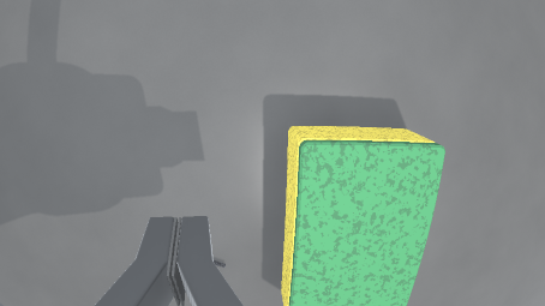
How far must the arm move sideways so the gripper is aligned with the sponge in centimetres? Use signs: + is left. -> -7.5
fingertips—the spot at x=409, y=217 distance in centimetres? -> 10.5
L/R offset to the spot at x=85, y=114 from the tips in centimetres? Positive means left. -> 6.1
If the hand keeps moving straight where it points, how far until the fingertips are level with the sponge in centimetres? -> 1.5
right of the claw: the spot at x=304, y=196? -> yes
